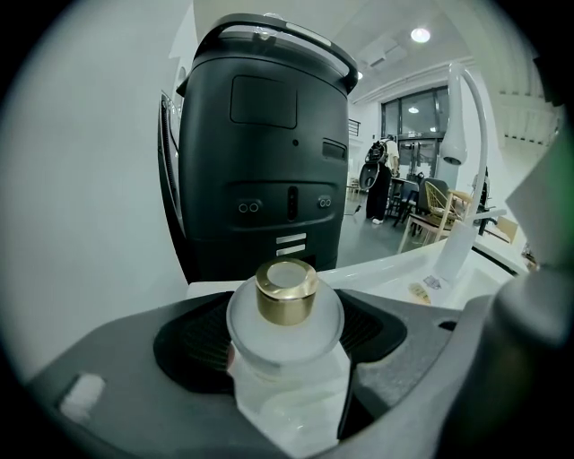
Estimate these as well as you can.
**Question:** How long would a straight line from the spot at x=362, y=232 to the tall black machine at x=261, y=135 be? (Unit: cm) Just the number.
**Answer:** 185.9

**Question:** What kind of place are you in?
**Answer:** You are in an indoor room with white walls, ceiling lights, and chairs in the background.

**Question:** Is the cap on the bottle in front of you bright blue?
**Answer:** No, the cap is gold-coloured.

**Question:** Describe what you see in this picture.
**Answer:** A frosted bottle with a gold-coloured cap is close to the camera at the gripper, with a tall black machine behind it, a white counter with a white lamp-like fixture to the right, and chairs and a person in the background.

